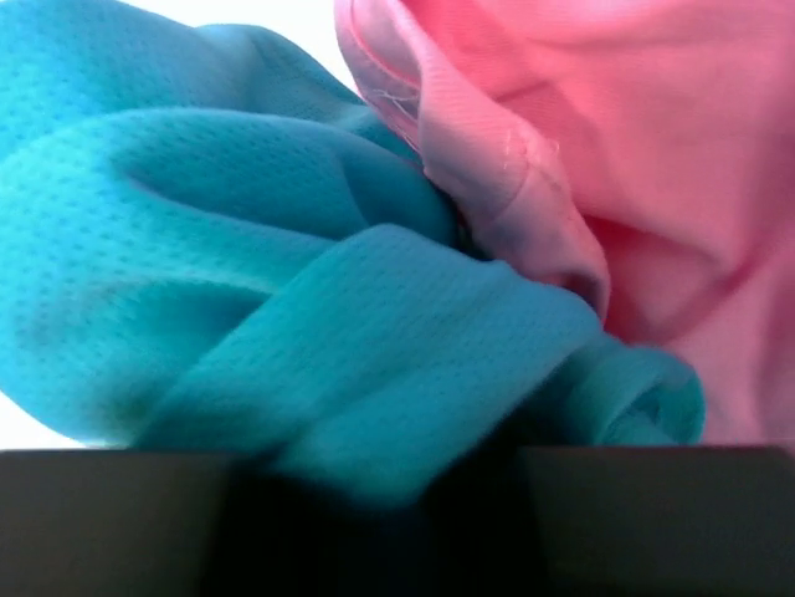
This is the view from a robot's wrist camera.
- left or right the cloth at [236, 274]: Left.
